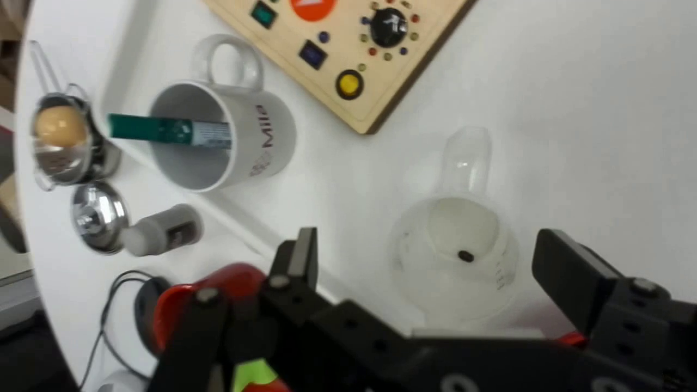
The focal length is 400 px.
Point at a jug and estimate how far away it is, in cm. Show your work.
Location: (457, 277)
Endpoints: (389, 248), (501, 218)
Size in the image = √((501 − 389)² + (248 − 218)²) = 116 px
Real size ≈ 9.5 cm
Distance = focal length × real size ÷ size in the image = 400 × 9.5 ÷ 116 = 32.8 cm
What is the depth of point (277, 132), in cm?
33.4
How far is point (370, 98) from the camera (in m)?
0.306
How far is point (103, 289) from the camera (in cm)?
49.8
